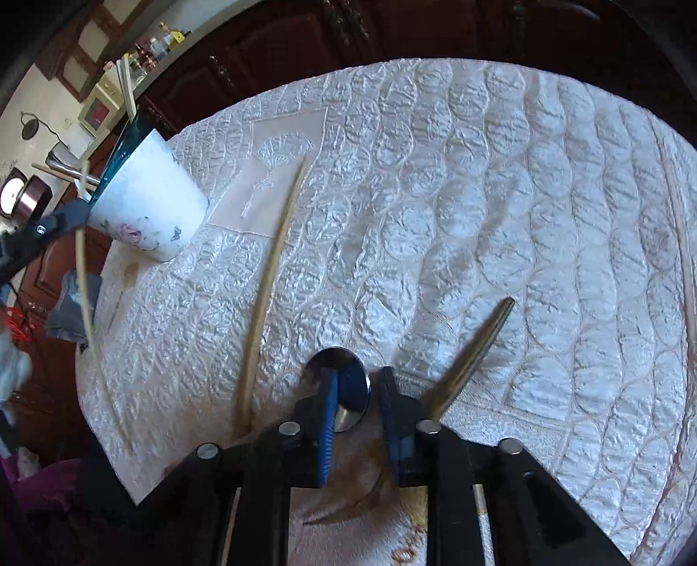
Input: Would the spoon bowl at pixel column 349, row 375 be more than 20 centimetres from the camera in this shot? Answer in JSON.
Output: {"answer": false}
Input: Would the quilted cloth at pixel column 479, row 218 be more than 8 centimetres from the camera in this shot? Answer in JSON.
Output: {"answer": true}
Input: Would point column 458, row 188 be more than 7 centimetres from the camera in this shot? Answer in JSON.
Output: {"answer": true}
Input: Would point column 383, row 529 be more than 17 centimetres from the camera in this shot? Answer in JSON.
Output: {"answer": false}
